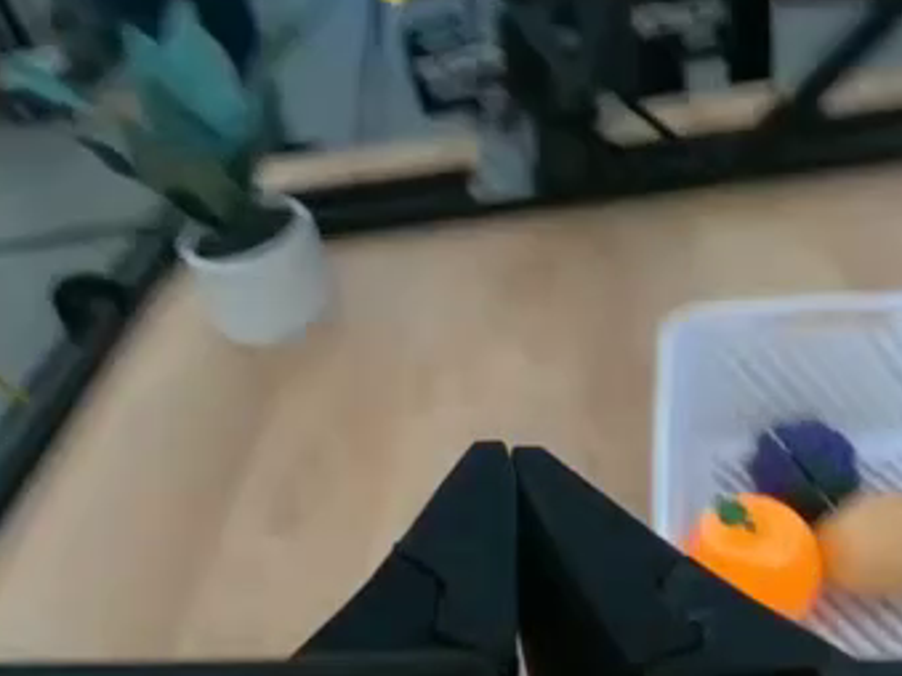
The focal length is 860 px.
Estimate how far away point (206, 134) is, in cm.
55.8
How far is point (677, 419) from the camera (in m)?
0.42
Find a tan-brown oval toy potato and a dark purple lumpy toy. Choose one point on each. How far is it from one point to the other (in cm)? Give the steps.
Tan-brown oval toy potato: pixel (887, 536), depth: about 35.3 cm
Dark purple lumpy toy: pixel (802, 464), depth: about 39.0 cm
Difference in the image plane: about 3.2 cm
Depth difference = 39.0 - 35.3 = 3.7 cm
Distance = sqrt(difference in the image plane^2 + depth difference^2) = sqrt(3.2^2 + 3.7^2) = 4.9 cm
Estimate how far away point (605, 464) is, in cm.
47.7
